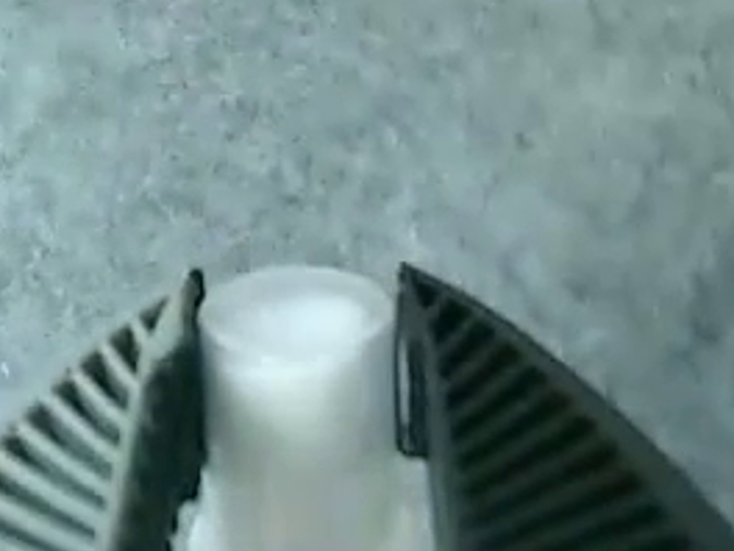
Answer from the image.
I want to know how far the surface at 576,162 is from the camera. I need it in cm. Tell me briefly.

Roughly 29.4 centimetres.

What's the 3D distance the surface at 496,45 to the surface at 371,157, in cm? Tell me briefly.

Around 4.3 centimetres, point to point.

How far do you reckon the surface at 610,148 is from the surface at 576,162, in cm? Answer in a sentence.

That's roughly 0.9 centimetres.

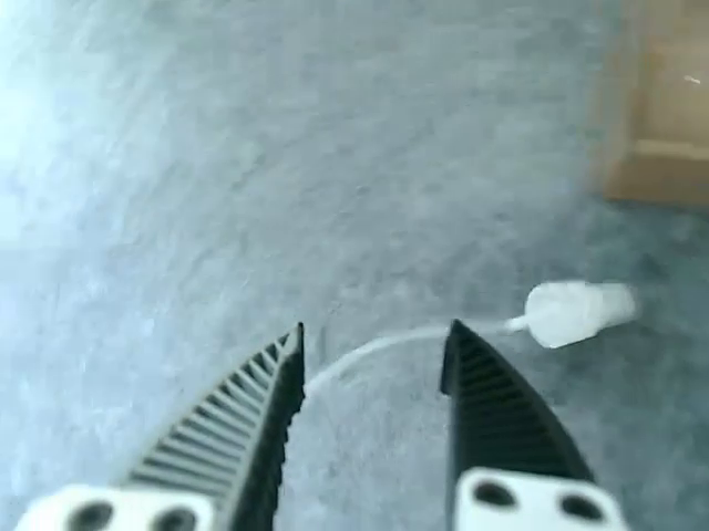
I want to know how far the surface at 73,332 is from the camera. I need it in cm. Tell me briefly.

Roughly 29.8 centimetres.

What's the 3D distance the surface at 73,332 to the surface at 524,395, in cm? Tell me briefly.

Around 28.0 centimetres, point to point.

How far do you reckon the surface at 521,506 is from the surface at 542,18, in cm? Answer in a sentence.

That's roughly 26.4 centimetres.

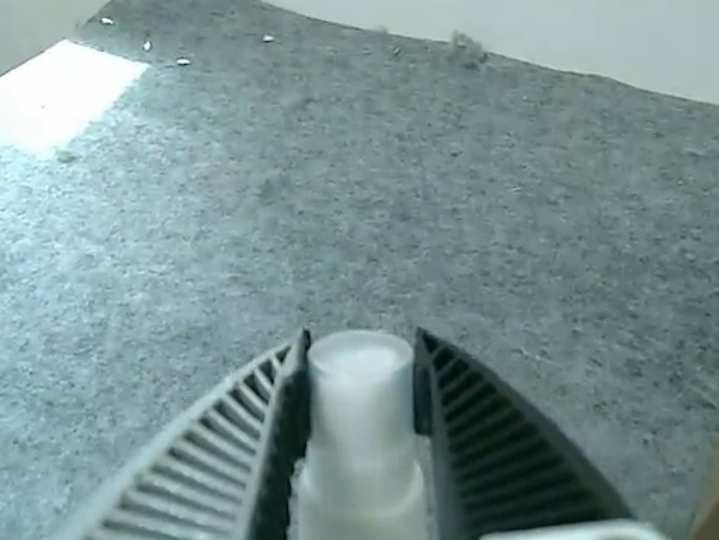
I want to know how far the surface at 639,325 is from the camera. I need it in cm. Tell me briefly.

Roughly 35.1 centimetres.

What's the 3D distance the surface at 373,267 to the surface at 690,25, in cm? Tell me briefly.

Around 29.6 centimetres, point to point.

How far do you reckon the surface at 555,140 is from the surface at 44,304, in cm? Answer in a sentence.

That's roughly 32.3 centimetres.

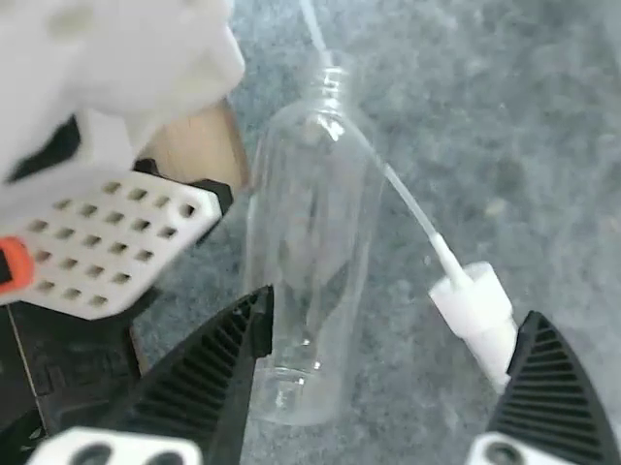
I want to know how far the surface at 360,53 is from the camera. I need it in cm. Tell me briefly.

Roughly 15.6 centimetres.

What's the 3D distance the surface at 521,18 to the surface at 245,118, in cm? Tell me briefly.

Around 10.4 centimetres, point to point.

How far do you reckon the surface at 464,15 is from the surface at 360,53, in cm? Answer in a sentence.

That's roughly 3.9 centimetres.

